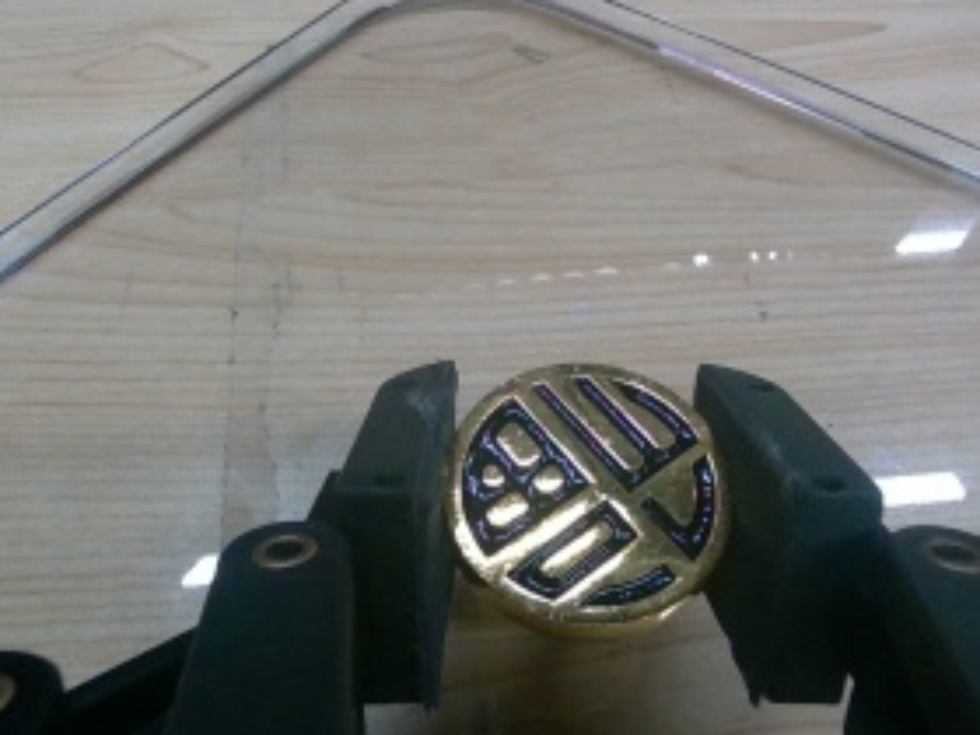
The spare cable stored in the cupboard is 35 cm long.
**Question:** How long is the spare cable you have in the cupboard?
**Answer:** 35 cm

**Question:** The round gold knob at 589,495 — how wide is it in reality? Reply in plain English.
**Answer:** 2.7 cm, roughly.

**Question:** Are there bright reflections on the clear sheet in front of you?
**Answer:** Yes, bright white reflections show on the clear sheet.

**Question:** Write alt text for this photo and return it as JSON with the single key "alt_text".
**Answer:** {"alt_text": "A round gold object with a dark raised pattern sits between two black gripper jaws above a clear sheet on a wood-grain surface."}

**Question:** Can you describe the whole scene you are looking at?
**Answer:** Your two dark gripper jaws are on either side of a round, gold-coloured object with a dark geometric pattern on its top. Beneath it is a clear sheet with a rounded corner, lying on a pale wood-grain surface. White reflections of light show on the sheet.

